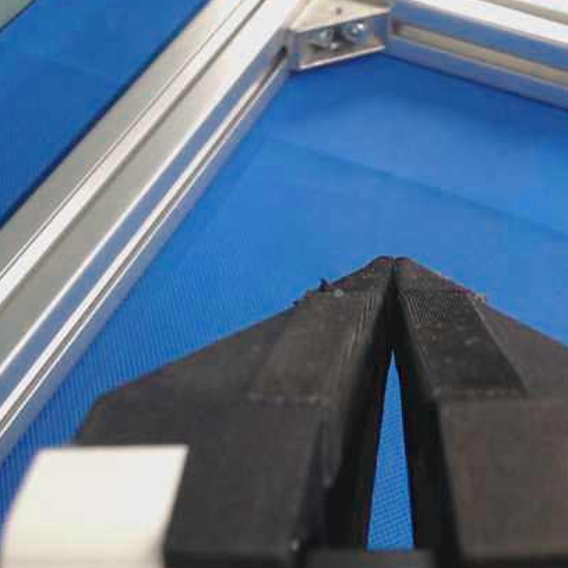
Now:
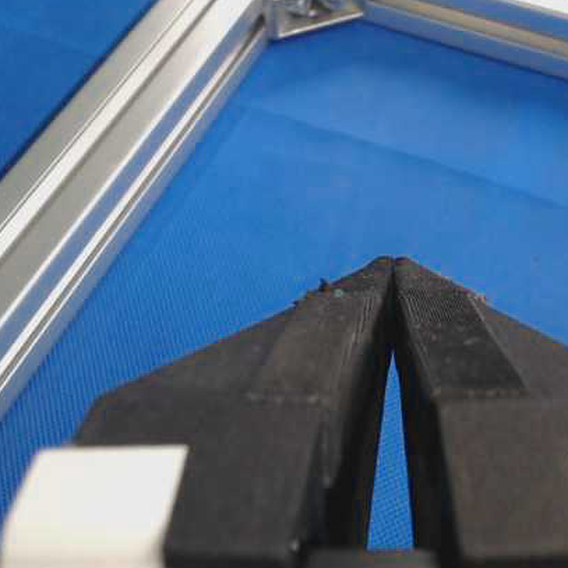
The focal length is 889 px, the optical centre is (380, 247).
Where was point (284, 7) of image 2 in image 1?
[306, 39]
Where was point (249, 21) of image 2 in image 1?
[271, 53]
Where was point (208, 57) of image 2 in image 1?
[232, 86]
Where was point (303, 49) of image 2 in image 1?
[325, 81]
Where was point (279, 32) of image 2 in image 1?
[301, 64]
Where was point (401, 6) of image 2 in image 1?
[422, 40]
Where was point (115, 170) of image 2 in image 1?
[137, 195]
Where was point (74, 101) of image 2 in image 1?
[98, 126]
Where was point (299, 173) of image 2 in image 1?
[319, 202]
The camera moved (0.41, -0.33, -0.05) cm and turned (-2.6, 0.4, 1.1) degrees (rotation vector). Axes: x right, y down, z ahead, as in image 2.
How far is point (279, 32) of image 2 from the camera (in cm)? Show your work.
Match in image 1: (301, 64)
Lens distortion: small
Without the rotation = (301, 64) rotated by (2.6, -0.4, -1.1) degrees = (290, 23)
Parallax in x = 290 - 279 = 11 px
Pixels from centre = 290 - 380 = -90 px
Depth = (focal length * move right - pixels from centre * move ahead) / parallax = (889 * 0.41 - (-90) * (-0.05)) / 11 = (364.49 - 4.5) / 11 = 359.99 / 11 = 32.7 cm
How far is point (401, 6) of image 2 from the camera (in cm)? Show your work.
Match in image 1: (422, 40)
Lens distortion: small
Without the rotation = (422, 40) rotated by (2.6, -0.4, -1.1) degrees = (412, -4)
Parallax in x = 412 - 401 = 11 px
Pixels from centre = 412 - 380 = 32 px
Depth = (focal length * move right - pixels from centre * move ahead) / parallax = (889 * 0.41 - 32 * (-0.05)) / 11 = (364.49 - (-1.6)) / 11 = 366.09 / 11 = 33.3 cm
